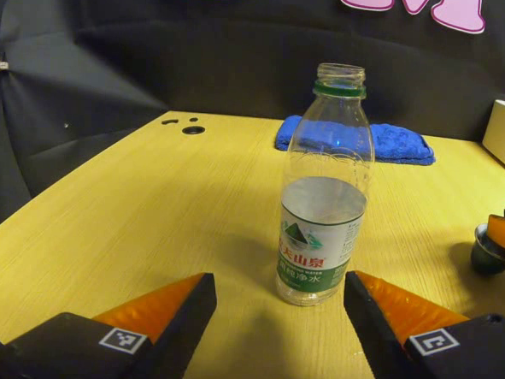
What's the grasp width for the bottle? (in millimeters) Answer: 55 millimeters
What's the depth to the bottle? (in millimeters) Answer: 156 millimeters
